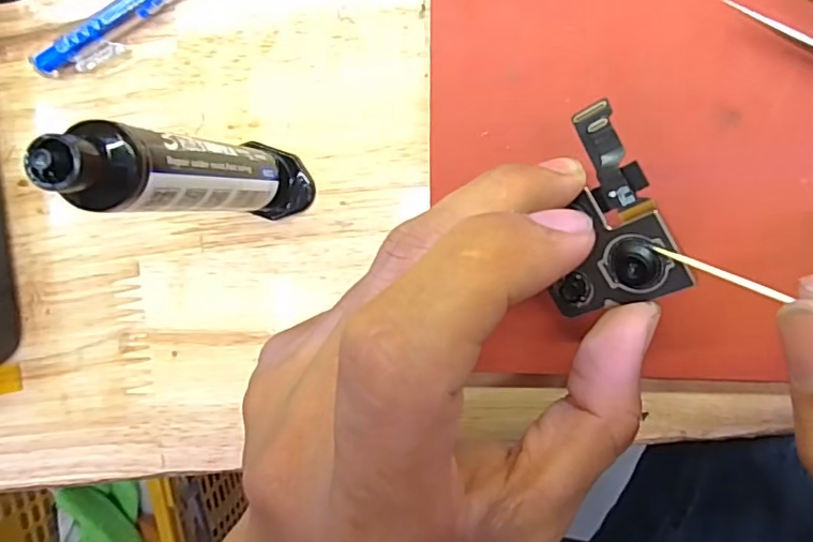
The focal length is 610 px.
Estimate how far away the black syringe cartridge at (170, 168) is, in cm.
14.8
